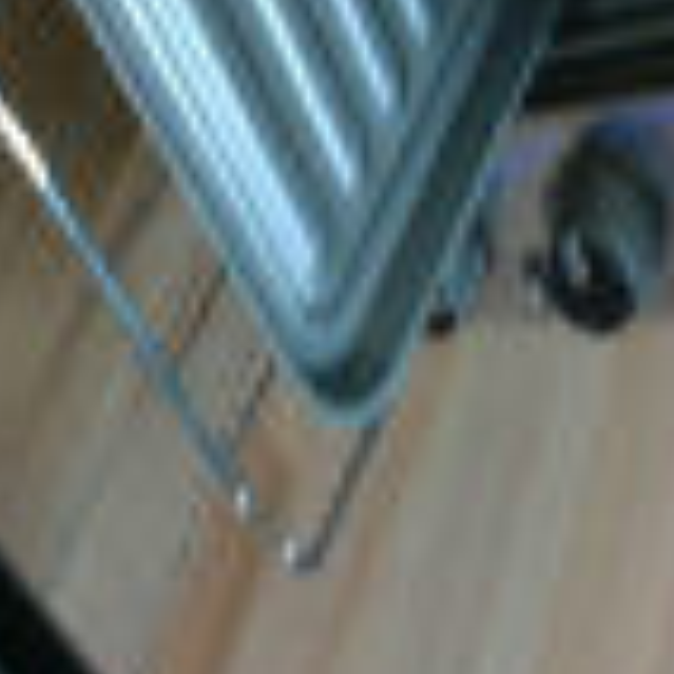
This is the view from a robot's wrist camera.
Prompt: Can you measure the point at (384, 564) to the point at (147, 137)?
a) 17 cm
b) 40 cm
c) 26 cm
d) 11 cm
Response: a

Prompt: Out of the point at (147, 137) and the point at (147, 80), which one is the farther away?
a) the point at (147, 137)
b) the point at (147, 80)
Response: a

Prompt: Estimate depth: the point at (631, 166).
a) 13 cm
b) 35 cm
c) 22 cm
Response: b

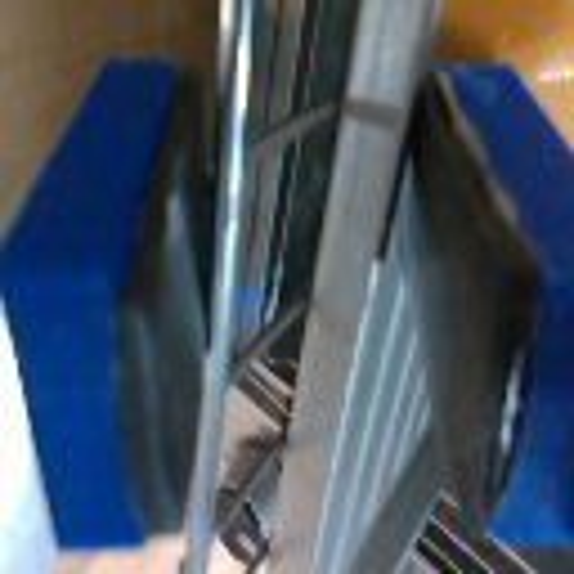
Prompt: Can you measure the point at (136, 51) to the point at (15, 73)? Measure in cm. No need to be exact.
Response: 4 cm

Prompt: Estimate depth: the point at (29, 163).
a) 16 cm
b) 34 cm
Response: a

